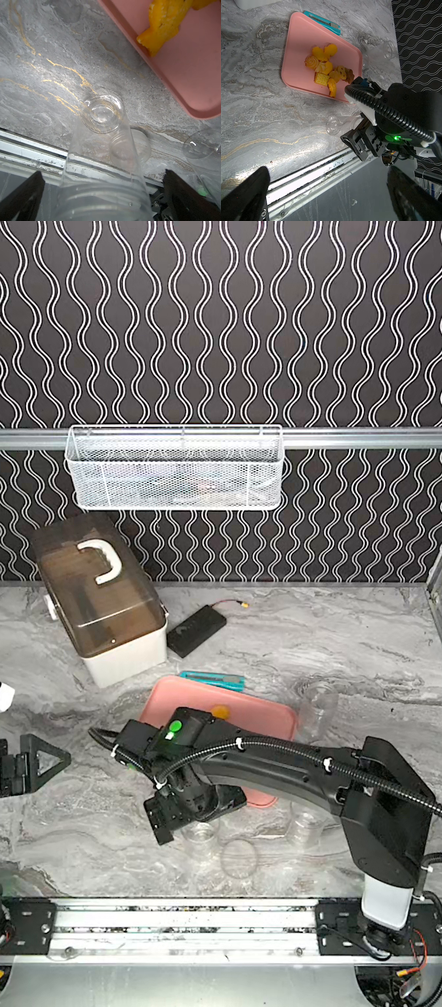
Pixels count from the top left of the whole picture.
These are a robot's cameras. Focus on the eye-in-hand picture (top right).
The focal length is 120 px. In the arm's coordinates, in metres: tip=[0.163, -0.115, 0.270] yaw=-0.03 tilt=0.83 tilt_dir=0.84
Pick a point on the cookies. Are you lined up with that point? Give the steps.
Cookies: pixel (325, 67)
Going straight down, the gripper lands at: (268, 138)
Error right in the picture ~ 0.146 m
Error up in the picture ~ 0.198 m
Picture right, in the arm's axes = (cos(yaw), sin(yaw)) = (cos(-0.03), sin(-0.03)) = (1.000, -0.030)
Picture up, in the arm's axes = (-sin(yaw), cos(yaw)) = (0.030, 1.000)
Move = error right * picture right + error up * picture up = 0.146 * (1.000, -0.030) + 0.198 * (0.030, 1.000) = (0.152, 0.194) m
New position = tip + move = (0.163, -0.115) + (0.152, 0.194) = (0.315, 0.079) m
Distance to move = sqrt(0.152**2 + 0.194**2) = 0.246 m
Lined up (within 0.02 m)? 0.246 >= 0.02, so no
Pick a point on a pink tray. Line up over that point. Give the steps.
Pink tray: pixel (300, 38)
Going straight down, the gripper lands at: (268, 138)
Error right in the picture ~ 0.070 m
Error up in the picture ~ 0.272 m
Picture right, in the arm's axes = (cos(yaw), sin(yaw)) = (cos(-0.03), sin(-0.03)) = (1.000, -0.030)
Picture up, in the arm's axes = (-sin(yaw), cos(yaw)) = (0.030, 1.000)
Move = error right * picture right + error up * picture up = 0.070 * (1.000, -0.030) + 0.272 * (0.030, 1.000) = (0.078, 0.270) m
New position = tip + move = (0.163, -0.115) + (0.078, 0.270) = (0.241, 0.155) m
Distance to move = sqrt(0.078**2 + 0.270**2) = 0.281 m
Lined up before the move (within 0.02 m)? 0.281 >= 0.02, so no
